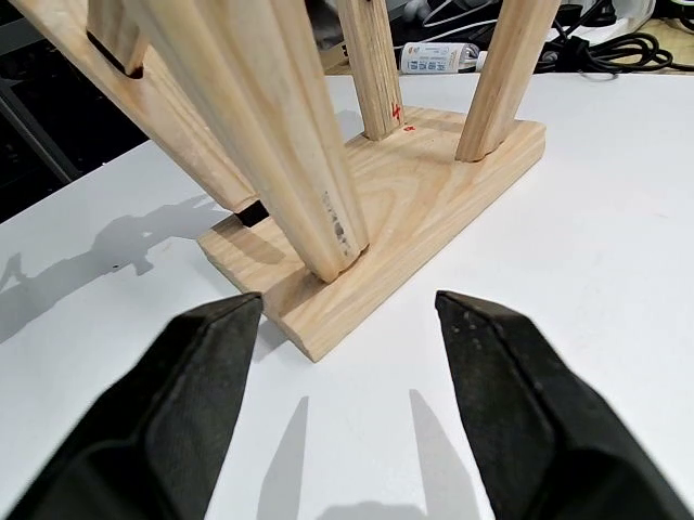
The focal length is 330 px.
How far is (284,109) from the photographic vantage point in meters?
0.110

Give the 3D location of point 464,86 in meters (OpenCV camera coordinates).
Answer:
(0.137, -0.224, 0.382)

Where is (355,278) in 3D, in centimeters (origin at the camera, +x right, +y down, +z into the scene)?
(0.5, 0.0, 17.6)

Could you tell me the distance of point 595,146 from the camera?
0.825 feet

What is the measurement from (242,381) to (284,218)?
2.89 inches

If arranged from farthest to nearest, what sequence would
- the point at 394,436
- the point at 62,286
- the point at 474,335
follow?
the point at 62,286 > the point at 394,436 > the point at 474,335

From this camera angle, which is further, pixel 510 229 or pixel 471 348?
pixel 510 229

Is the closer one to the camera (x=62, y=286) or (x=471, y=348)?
(x=471, y=348)

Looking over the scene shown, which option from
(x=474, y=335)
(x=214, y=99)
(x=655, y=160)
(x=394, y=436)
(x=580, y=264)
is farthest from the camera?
(x=655, y=160)

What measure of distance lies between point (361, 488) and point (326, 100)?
151 millimetres

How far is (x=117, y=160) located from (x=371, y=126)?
400 mm

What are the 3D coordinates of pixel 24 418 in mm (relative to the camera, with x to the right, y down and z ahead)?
(-193, 83, 194)

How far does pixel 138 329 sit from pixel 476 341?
230 mm

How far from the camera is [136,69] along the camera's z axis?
0.570ft

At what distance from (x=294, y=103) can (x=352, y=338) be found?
11.9 centimetres

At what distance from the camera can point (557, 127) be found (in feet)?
0.922

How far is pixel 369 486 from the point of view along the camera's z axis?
0.133 metres

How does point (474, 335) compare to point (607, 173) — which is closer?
point (474, 335)

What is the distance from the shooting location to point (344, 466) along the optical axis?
5.51 inches

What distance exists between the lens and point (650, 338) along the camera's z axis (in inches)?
5.84

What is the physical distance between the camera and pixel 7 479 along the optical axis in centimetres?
16.9

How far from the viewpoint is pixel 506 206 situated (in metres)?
0.229

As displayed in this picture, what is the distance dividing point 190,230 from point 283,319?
185 mm
